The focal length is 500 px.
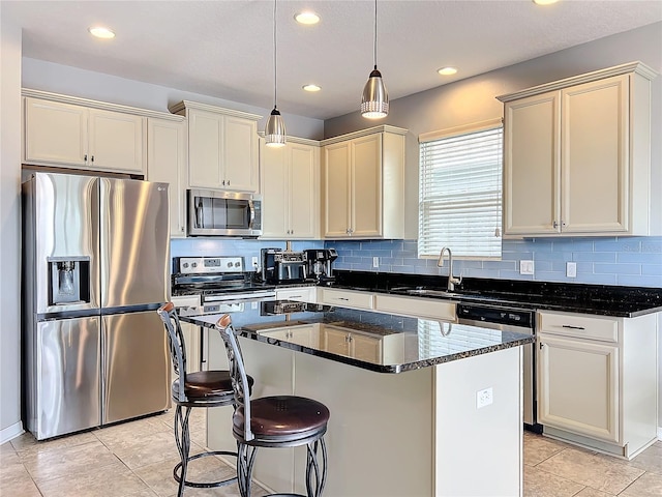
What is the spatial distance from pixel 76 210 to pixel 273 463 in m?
2.11

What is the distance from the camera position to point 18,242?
3.37m

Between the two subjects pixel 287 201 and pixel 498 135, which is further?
pixel 287 201

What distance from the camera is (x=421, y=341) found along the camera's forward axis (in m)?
1.98

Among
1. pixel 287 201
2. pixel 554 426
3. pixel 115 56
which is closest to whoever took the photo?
pixel 554 426

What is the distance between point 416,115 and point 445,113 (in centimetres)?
34

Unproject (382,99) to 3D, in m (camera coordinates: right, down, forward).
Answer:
(0.23, -0.66, 2.22)

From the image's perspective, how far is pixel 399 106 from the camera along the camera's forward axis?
498 centimetres

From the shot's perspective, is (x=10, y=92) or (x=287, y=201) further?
(x=287, y=201)

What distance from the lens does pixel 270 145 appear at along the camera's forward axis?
2.85 metres

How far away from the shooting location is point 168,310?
91.0 inches

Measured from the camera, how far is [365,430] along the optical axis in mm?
2090

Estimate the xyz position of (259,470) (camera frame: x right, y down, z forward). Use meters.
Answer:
(-0.39, 1.19, 2.68)

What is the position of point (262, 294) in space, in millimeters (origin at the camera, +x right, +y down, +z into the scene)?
(-655, 438, 4750)

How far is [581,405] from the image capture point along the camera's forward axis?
10.2 ft

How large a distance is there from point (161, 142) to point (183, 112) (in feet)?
1.24

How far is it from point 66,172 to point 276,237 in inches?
80.3

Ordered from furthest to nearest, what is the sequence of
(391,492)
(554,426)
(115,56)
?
(115,56), (554,426), (391,492)

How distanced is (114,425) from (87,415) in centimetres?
23

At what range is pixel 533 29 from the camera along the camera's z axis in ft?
10.9

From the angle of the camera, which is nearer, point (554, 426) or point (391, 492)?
point (391, 492)

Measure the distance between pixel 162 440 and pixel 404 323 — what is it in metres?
1.93

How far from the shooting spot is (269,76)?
4.30 meters
